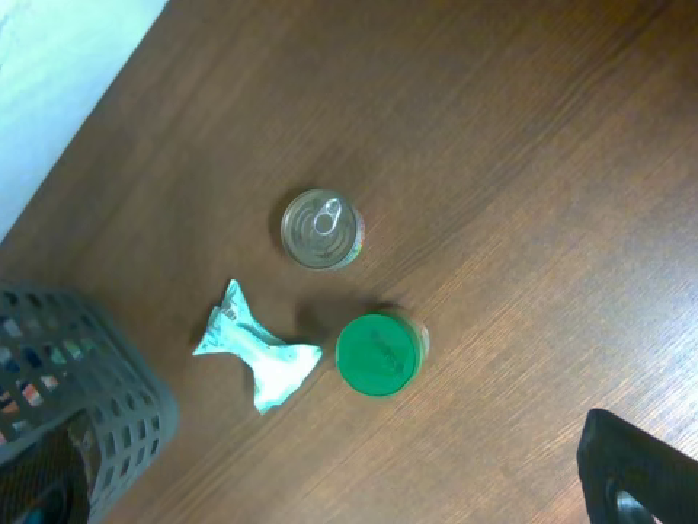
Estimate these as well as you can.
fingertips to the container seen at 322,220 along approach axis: 35cm.
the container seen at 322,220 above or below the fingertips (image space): Above.
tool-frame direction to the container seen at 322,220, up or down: Down.
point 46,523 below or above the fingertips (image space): Below.
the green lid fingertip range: 28cm.
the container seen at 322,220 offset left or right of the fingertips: 2cm to the left.
